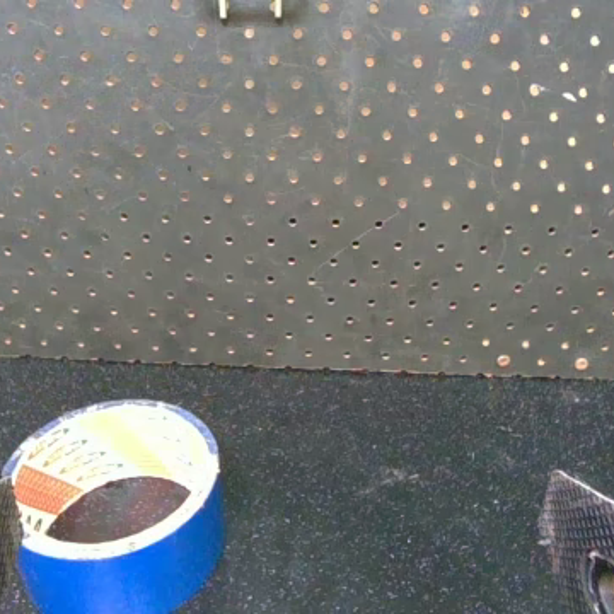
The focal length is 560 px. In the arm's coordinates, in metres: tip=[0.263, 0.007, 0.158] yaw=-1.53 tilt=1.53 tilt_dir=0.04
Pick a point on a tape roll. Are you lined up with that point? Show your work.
Tape roll: at (120, 459)
Spot straight below the gripper: below the image
Error right in the image ≈ -0.084 m
Error up in the image ≈ 0.139 m
Image right, in the arm's axes = (cos(yaw), sin(yaw)) = (cos(-1.53), sin(-1.53)) = (0.041, -0.999)
Image up, in the arm's axes = (-sin(yaw), cos(yaw)) = (0.999, 0.041)
Move = error right × image right + error up × image up = -0.084 × (0.041, -0.999) + 0.139 × (0.999, 0.041) = (0.135, 0.090) m
Target = tip + move = (0.263, 0.007) + (0.135, 0.090) = (0.398, 0.097) m
Length of the move = √(0.135² + 0.090²) = 0.162 m
Lined up (within 0.02 m)? 0.162 ≥ 0.02, so no
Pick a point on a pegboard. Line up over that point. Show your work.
Pegboard: at (449, 186)
Spot straight below the gripper: below the image
Error right in the image ≈ 0.092 m
Error up in the image ≈ 0.246 m
Image right, in the arm's axes = (cos(yaw), sin(yaw)) = (cos(-1.53), sin(-1.53)) = (0.041, -0.999)
Image up, in the arm's axes = (-sin(yaw), cos(yaw)) = (0.999, 0.041)
Move = error right × image right + error up × image up = 0.092 × (0.041, -0.999) + 0.246 × (0.999, 0.041) = (0.250, -0.082) m
Target = tip + move = (0.263, 0.007) + (0.250, -0.082) = (0.513, -0.075) m
Length of the move = √(0.250² + (-0.082)²) = 0.263 m
Lined up to begin with (within 0.02 m)? 0.263 ≥ 0.02, so no
